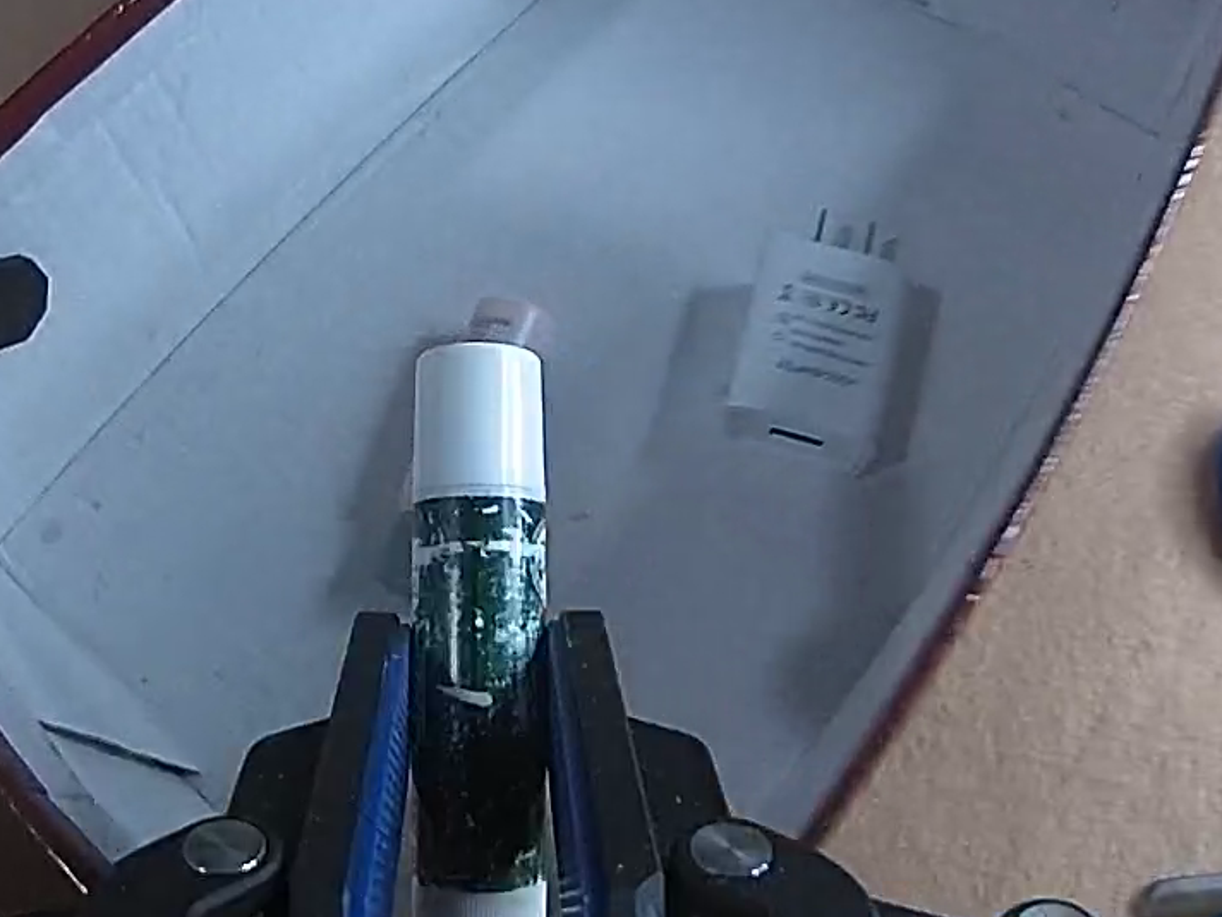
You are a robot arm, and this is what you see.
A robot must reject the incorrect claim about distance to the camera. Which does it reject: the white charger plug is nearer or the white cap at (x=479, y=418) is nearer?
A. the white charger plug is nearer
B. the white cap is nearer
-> A. the white charger plug is nearer
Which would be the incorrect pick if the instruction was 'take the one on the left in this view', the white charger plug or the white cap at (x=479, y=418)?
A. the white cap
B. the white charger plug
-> B. the white charger plug
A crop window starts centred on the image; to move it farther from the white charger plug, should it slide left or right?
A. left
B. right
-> A. left
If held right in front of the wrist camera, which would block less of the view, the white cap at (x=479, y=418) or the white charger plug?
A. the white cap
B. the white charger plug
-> A. the white cap
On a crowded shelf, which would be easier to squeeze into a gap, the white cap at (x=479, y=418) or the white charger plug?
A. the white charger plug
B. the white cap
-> B. the white cap
